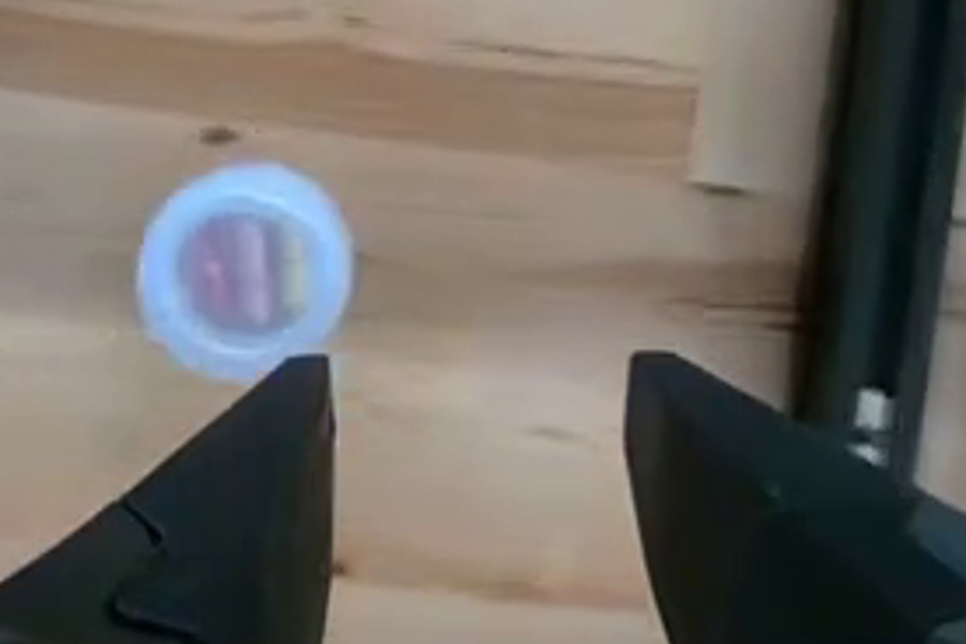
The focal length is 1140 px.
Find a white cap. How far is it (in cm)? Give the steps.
Location: (246, 243)
Edges: (138, 273), (351, 273)
Apparent size = 351 - 138 = 213 px
Real size ≈ 4.2 cm
Depth = focal length × real size / apparent size = 1140 × 4.2 / 213 = 22.5 cm
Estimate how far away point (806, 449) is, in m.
0.082
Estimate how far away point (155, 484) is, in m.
0.077
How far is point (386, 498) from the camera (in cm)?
23.2
